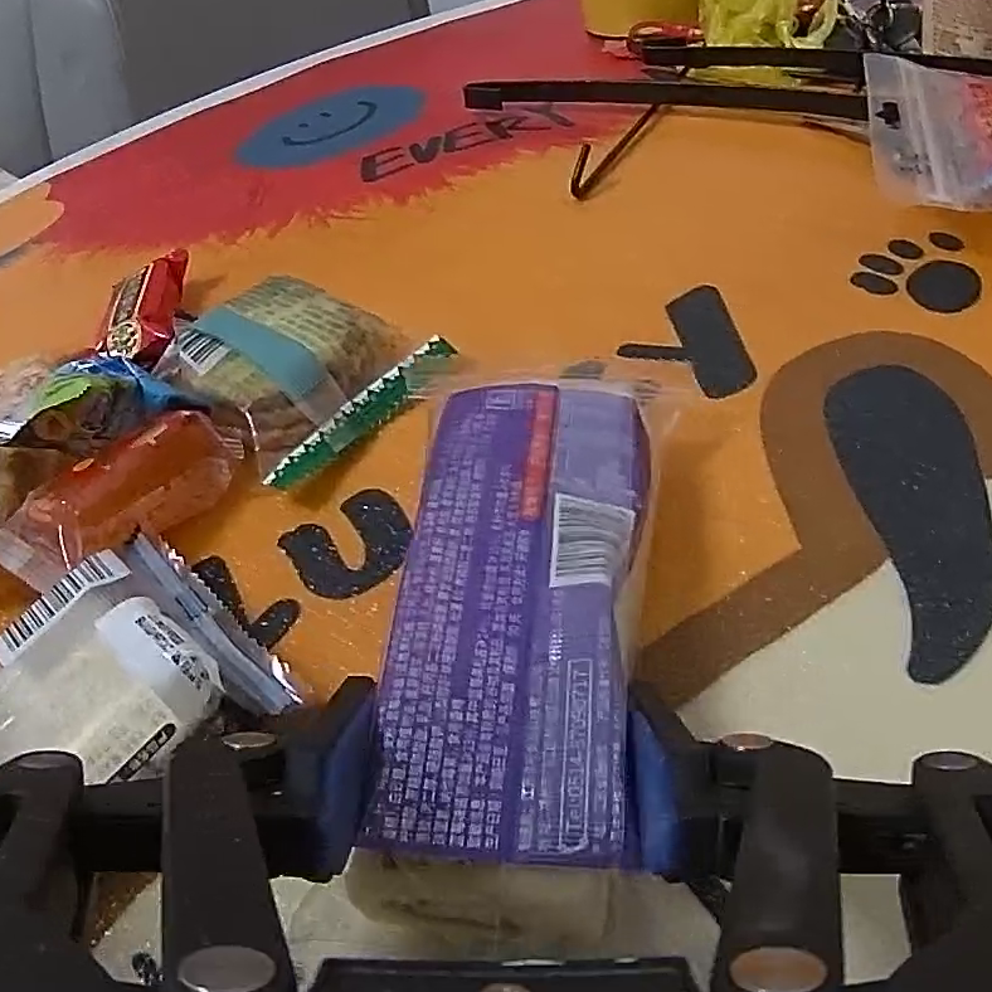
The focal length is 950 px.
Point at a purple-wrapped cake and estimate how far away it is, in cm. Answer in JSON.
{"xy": [524, 602], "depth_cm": 14.0}
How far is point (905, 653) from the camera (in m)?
0.168
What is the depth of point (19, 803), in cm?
7.8
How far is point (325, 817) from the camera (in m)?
0.097
